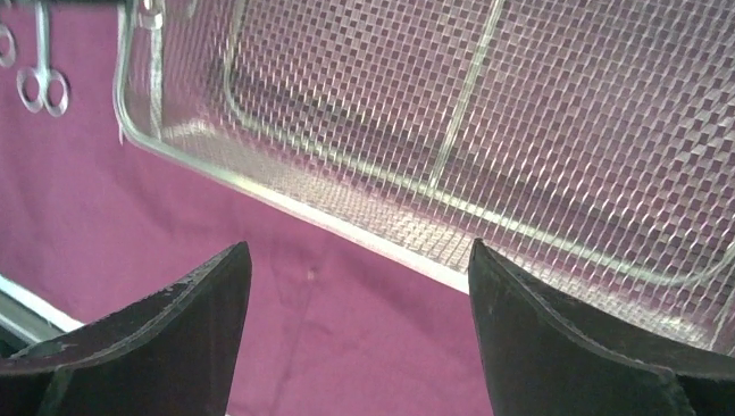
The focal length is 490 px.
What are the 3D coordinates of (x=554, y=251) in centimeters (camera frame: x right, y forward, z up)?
(10.3, 27.0, -2.4)

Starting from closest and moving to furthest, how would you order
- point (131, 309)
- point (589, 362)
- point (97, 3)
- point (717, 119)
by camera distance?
point (589, 362) < point (131, 309) < point (717, 119) < point (97, 3)

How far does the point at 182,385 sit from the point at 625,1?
10.10 inches

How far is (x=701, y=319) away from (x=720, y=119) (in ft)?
0.330

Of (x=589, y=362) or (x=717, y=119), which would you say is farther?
(x=717, y=119)

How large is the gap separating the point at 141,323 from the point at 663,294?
25.8 centimetres

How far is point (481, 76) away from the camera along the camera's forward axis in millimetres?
268

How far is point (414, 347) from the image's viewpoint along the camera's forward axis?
310 millimetres

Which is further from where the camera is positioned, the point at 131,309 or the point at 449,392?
the point at 449,392

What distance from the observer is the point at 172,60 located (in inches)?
12.93

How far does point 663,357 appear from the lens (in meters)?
0.070

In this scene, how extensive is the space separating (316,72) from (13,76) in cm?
27.9

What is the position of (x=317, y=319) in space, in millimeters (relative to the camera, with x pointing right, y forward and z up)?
(-34, 332, -75)

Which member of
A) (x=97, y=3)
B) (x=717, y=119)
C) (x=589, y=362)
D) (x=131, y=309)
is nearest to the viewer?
(x=589, y=362)

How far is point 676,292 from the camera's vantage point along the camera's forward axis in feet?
0.828

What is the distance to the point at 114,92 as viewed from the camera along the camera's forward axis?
0.360 m

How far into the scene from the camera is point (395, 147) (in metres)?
0.292

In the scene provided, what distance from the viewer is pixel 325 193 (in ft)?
1.007

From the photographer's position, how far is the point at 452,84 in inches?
10.80

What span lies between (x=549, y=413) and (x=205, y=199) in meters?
0.302

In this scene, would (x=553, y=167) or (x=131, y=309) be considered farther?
(x=553, y=167)

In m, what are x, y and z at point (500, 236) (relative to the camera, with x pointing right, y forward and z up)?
(0.075, 0.280, -0.016)

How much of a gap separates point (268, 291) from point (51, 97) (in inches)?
9.43
